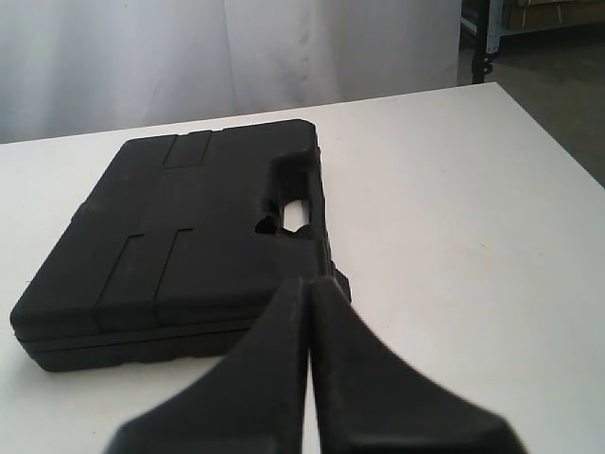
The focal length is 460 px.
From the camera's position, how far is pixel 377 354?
0.079 m

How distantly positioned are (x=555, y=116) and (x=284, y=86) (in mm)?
1647

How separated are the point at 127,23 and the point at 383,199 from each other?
0.549 meters

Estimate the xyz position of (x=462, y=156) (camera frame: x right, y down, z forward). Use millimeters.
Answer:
(180, -58, 521)

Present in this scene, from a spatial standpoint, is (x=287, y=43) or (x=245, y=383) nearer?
(x=245, y=383)

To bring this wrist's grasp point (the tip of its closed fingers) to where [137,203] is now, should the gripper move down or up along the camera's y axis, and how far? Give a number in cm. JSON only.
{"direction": "up", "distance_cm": 3.8}

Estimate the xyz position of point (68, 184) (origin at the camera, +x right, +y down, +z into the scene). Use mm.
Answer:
(-284, -29, 574)

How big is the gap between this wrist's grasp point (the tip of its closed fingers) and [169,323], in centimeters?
21.4

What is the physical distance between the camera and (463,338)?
0.323 meters

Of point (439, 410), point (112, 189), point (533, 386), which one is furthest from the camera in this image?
point (112, 189)

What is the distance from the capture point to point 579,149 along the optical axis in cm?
176.9

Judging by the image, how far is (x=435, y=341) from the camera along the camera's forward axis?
0.323 meters

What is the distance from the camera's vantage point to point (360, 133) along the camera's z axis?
59.6cm

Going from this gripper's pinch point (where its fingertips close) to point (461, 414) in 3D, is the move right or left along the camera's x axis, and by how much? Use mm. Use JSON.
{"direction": "right", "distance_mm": 18}

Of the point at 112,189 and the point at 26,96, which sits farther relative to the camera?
the point at 26,96

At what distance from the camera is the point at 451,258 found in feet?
1.275

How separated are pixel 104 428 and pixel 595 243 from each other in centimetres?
39.0

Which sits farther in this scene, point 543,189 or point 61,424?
point 543,189

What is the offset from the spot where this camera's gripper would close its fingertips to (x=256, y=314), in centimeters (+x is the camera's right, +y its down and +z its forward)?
(-3.1, 3.6, 18.5)

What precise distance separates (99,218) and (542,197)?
399 mm

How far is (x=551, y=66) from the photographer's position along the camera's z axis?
2.454m

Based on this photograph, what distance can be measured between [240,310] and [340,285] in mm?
98

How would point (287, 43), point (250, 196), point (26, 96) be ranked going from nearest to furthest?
point (250, 196) → point (287, 43) → point (26, 96)

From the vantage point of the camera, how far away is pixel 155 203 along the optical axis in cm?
40.3

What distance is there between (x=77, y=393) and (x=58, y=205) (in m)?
0.278

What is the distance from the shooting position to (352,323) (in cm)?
9.1

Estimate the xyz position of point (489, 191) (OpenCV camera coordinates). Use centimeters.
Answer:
(18.4, -1.7, 45.9)
